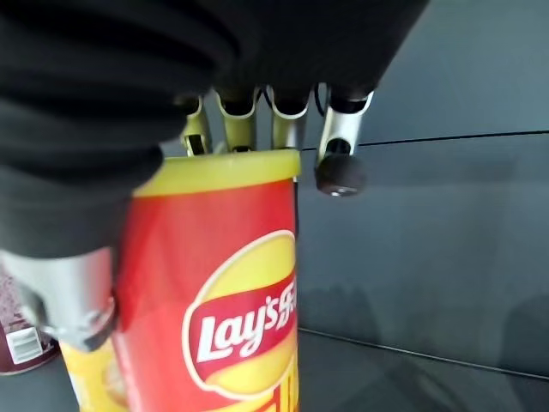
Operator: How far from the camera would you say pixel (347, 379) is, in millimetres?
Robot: 286 mm.
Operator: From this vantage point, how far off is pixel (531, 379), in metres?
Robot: 0.258 m.
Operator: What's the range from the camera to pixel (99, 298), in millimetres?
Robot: 67 mm.
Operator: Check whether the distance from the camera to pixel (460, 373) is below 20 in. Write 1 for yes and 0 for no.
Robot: 1
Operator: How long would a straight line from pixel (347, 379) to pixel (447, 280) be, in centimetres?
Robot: 14.5 cm.
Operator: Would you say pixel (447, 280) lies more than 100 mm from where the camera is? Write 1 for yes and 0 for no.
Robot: 1
